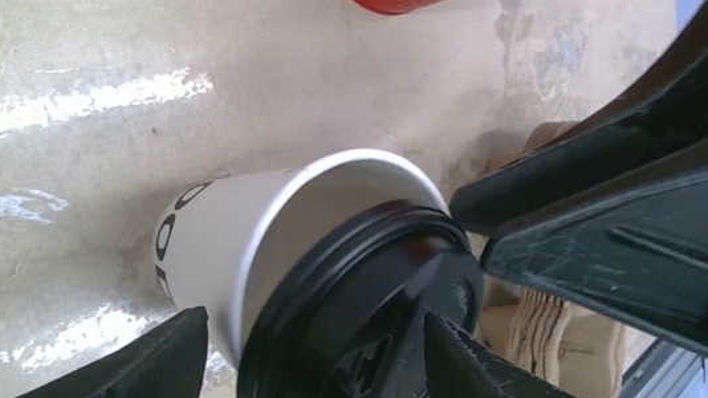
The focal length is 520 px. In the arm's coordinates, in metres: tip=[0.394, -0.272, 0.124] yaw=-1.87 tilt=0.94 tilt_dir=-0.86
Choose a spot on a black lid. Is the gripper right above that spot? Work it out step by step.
Black lid: pixel (332, 365)
Where the gripper would land: (314, 321)
Gap right in the image ≈ -0.008 m (measured parallel to the ground, though from here the point appears right of the landing spot)
Gap up in the image ≈ -0.006 m
Image right, in the arm's axes = (cos(yaw), sin(yaw)) = (cos(-1.87), sin(-1.87)) = (-0.295, -0.956)
Image up, in the arm's axes = (-sin(yaw), cos(yaw)) = (0.956, -0.295)
Move = gap right * image right + gap up * image up = -0.008 * (-0.295, -0.956) + (-0.006) * (0.956, -0.295) = (-0.003, 0.009) m
Goal = tip + move = (0.394, -0.272) + (-0.003, 0.009) = (0.391, -0.263) m
Length of the move = sqrt((-0.003)^2 + 0.009^2) = 0.009 m
Lined up (within 0.02 m)? 0.009 < 0.02, so yes
